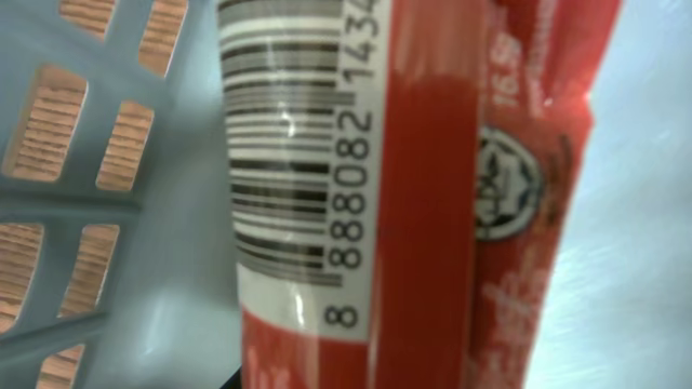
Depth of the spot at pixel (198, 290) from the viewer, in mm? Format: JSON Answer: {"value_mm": 111}
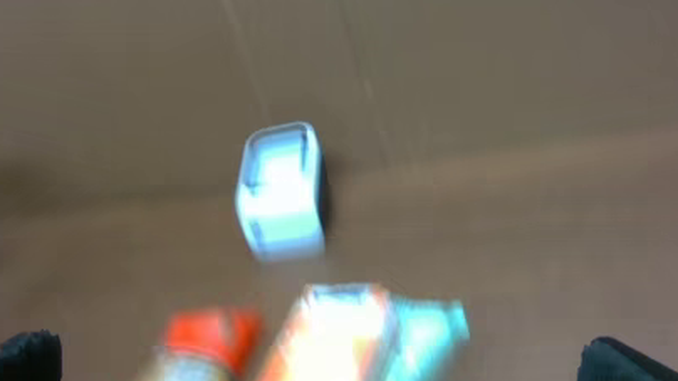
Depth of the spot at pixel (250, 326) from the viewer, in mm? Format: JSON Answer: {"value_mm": 485}
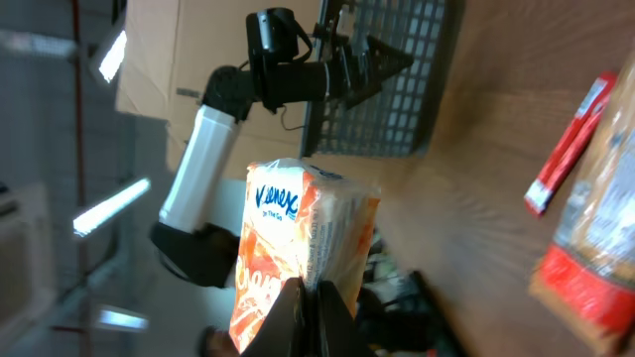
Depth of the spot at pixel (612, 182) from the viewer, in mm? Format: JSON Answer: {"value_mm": 256}
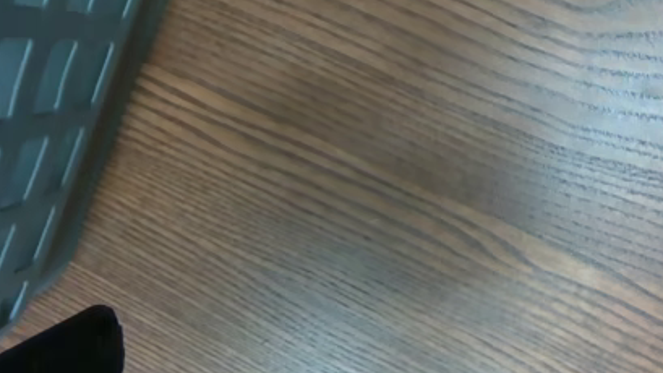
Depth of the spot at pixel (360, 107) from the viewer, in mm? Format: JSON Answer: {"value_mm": 241}
